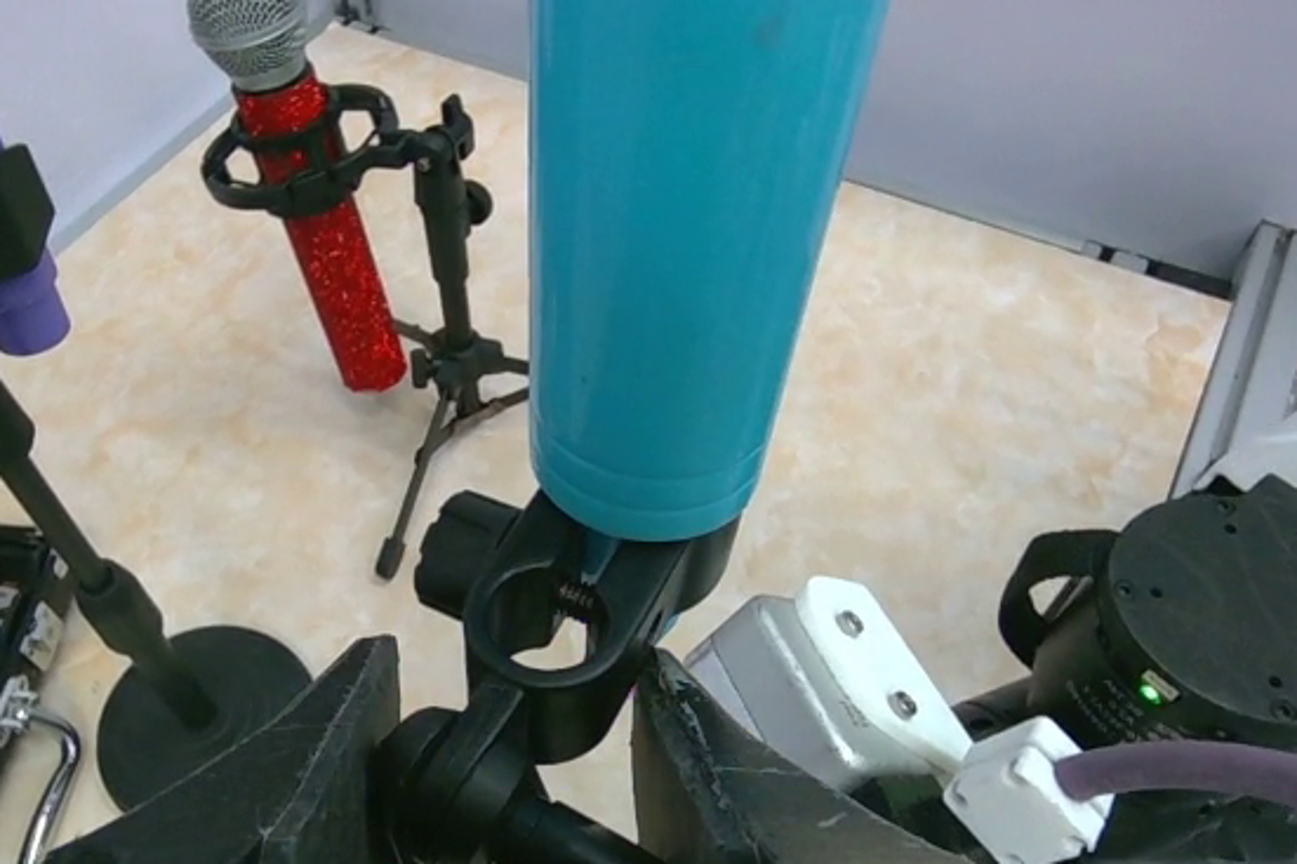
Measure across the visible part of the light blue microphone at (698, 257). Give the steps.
True size: about 2.8 cm
Edges: (533, 254), (816, 260)
Apparent size = sqrt((816 - 533)^2 + (260 - 254)^2) = 283 px
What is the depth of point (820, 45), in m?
0.081
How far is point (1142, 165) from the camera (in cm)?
66.2
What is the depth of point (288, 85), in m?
0.455
